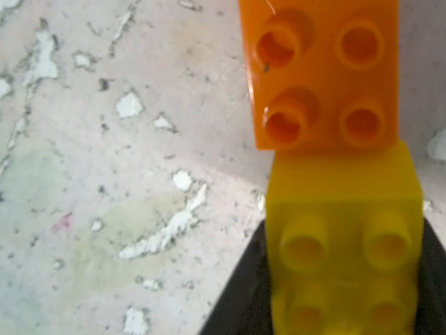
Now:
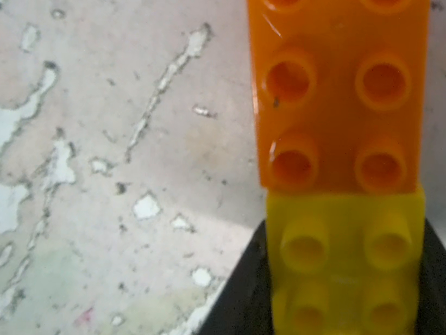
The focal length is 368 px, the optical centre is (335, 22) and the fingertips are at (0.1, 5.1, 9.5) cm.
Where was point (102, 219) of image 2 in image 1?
[84, 118]
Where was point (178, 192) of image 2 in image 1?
[161, 89]
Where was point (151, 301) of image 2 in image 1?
[131, 205]
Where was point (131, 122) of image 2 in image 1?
[115, 14]
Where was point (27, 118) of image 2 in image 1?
[11, 8]
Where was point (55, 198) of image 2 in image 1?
[37, 95]
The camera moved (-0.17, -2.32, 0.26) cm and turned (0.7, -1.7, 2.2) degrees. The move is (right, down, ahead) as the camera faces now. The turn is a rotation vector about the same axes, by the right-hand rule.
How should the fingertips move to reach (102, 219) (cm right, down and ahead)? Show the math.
In image 1: (84, 118)
Lens distortion: small
Without the rotation = (84, 118) rotated by (-0.7, 1.7, -2.2) degrees = (103, 130)
Shift in y = 130 - 219 = -89 px
Pixels from centre = 130 - 22 = 108 px
Depth = (focal length * move down - pixels from centre * move ahead) / shift = (368 * (-2.32) - 108 * 0.26) / (-89) = (-853.76 - 28.08) / (-89) = -881.84 / (-89) = 9.9 cm
Right of the camera ≈ -6.3 cm
Down from the camera ≈ 5.0 cm
From the fingertips = (right, down, depth) - fingertips = (-6.3, 5.0, 9.9) - (0.1, 5.1, 9.5) = (-6.4, -0.1, 0.4) cm
Would closing now pinch that exact spot? no
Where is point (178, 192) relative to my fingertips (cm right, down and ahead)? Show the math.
In image 1: (161, 89)
Lens distortion: small
Without the rotation = (161, 89) rotated by (-0.7, 1.7, -2.2) degrees = (177, 99)
Shift in y = 99 - 192 = -93 px
Pixels from centre = 99 - 22 = 77 px
Depth = (focal length * move down - pixels from centre * move ahead) / shift = (368 * (-2.32) - 77 * 0.26) / (-93) = (-853.76 - 20.02) / (-93) = -873.78 / (-93) = 9.4 cm
Right of the camera ≈ -4.0 cm
Down from the camera ≈ 4.1 cm
From the fingertips = (right, down, depth) - fingertips = (-4.0, 4.1, 9.4) - (0.1, 5.1, 9.5) = (-4.1, -1.0, -0.1) cm
Would closing now pinch that exact spot? maybe
